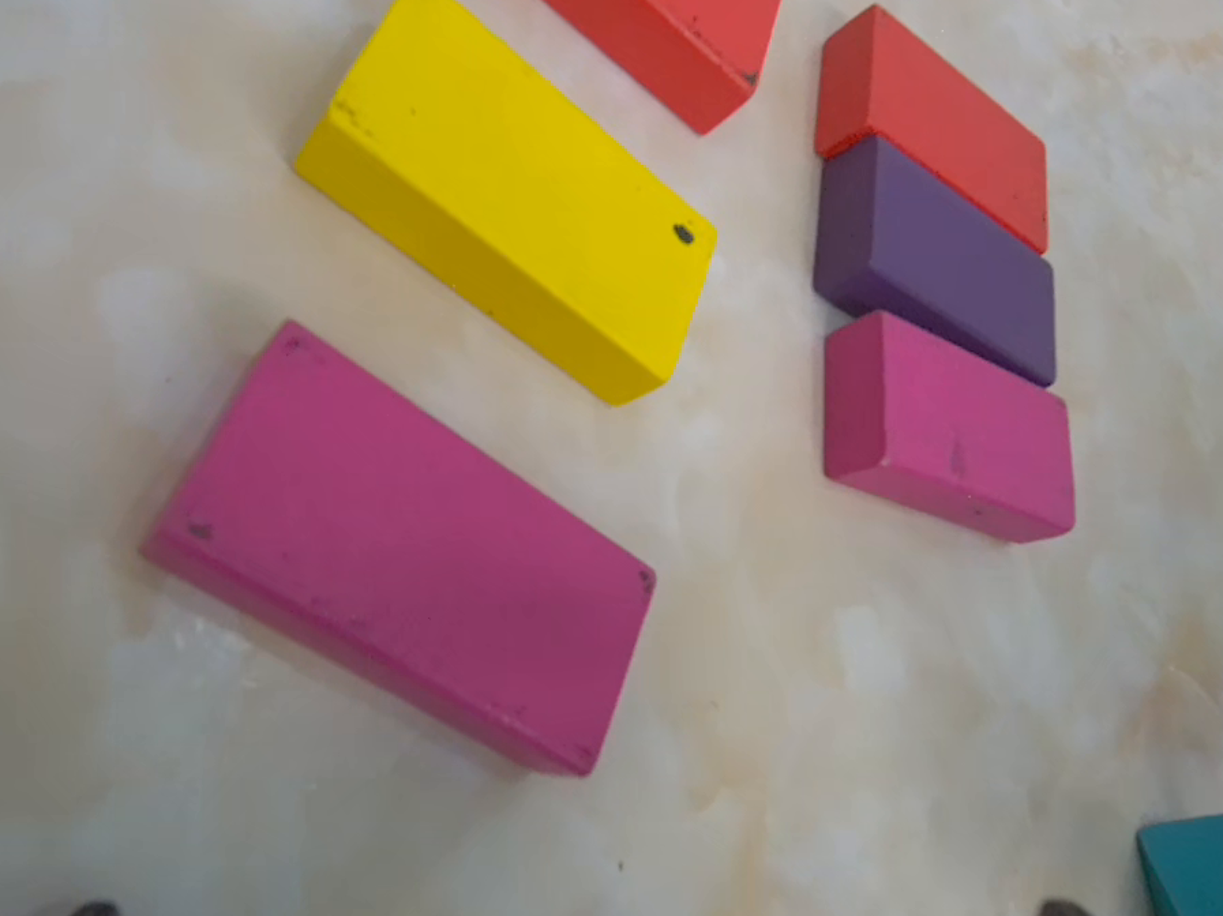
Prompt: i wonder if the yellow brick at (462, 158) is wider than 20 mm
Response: Yes

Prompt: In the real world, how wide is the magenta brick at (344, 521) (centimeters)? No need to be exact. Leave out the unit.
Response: 3

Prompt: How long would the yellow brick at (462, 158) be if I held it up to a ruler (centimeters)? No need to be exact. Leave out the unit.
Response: 6

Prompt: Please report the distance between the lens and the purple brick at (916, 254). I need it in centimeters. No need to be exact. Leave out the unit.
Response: 18

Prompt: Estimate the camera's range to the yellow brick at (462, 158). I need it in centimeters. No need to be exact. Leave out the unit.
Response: 13

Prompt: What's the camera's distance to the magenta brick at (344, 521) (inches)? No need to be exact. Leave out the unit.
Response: 4

